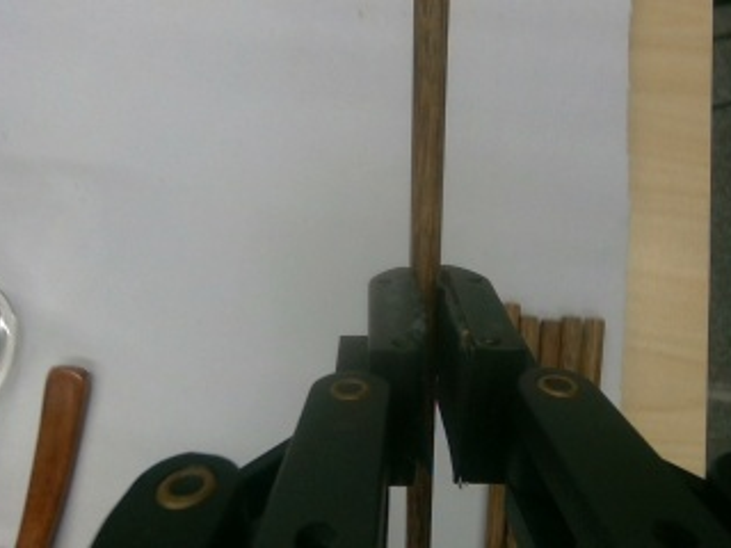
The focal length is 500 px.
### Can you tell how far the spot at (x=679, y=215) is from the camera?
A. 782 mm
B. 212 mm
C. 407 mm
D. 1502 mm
B. 212 mm

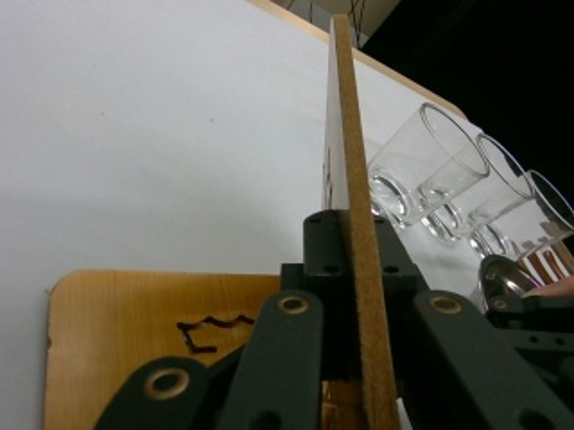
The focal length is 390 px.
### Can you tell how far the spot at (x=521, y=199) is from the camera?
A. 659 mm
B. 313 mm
B. 313 mm

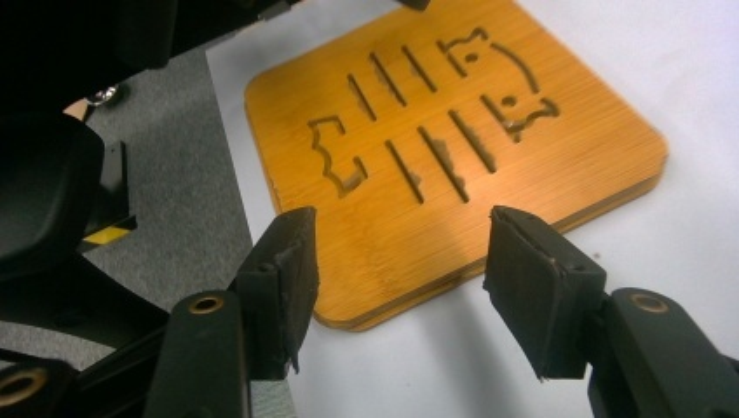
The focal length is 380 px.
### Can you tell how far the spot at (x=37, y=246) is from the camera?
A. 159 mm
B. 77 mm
A. 159 mm

